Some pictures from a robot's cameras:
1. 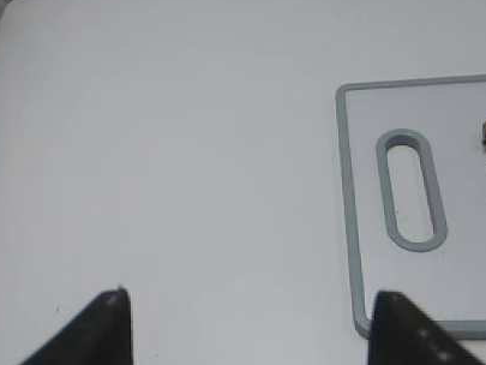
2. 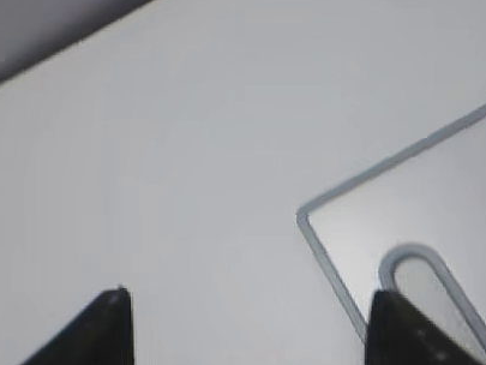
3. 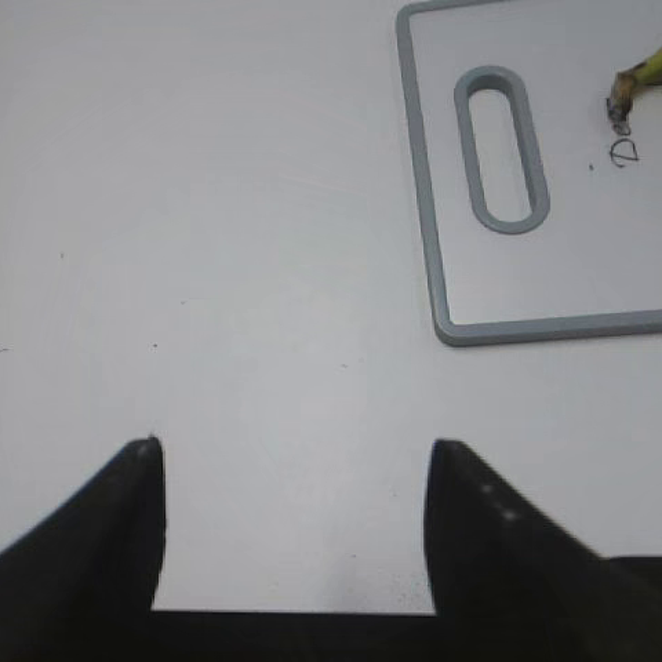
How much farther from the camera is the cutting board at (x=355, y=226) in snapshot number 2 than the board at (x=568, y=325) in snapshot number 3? 58 mm
